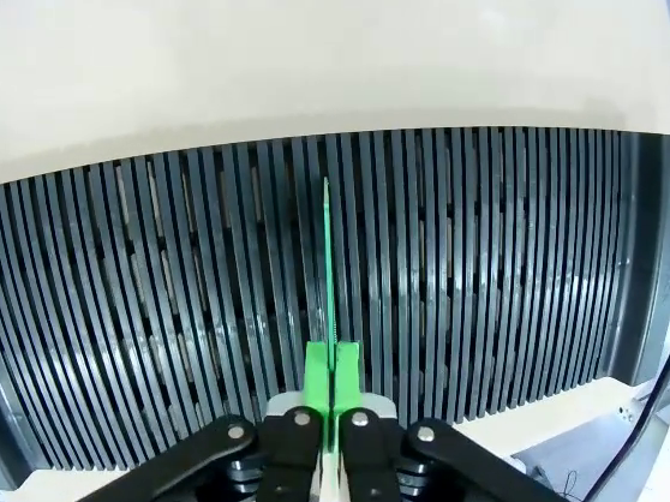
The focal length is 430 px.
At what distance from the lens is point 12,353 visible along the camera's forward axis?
18.8 centimetres

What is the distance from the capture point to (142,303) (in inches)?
7.81

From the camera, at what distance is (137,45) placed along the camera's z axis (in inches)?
7.24

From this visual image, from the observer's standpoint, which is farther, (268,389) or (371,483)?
(268,389)

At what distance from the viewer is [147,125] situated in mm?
196

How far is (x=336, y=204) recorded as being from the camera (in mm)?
201

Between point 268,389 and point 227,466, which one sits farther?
point 268,389

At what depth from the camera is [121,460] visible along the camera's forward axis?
8.49 inches

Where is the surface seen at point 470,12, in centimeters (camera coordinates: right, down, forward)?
(7.8, -13.5, 21.0)

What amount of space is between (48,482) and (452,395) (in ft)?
0.958

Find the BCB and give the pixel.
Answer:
(327, 251)

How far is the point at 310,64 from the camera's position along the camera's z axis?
20.4 centimetres

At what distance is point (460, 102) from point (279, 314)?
15.1 cm

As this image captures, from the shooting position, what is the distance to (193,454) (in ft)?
0.289

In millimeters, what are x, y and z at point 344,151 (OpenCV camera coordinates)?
(4, -46, 196)

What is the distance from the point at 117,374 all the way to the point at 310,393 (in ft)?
0.453

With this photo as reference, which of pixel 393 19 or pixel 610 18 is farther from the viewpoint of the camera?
pixel 610 18

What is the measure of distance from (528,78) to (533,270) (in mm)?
115
